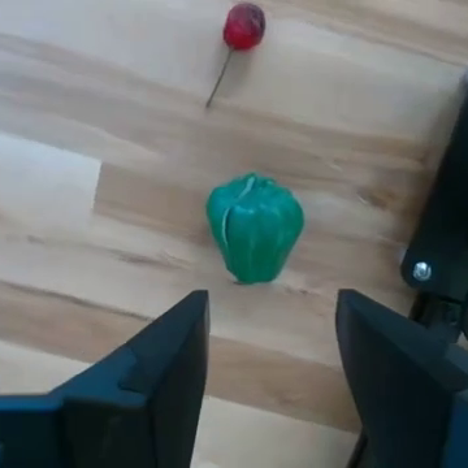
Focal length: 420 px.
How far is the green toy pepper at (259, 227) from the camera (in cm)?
22.0
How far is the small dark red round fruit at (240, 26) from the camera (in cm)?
20.5
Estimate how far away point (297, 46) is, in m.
0.223
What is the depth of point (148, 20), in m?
0.223
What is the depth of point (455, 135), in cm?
21.1
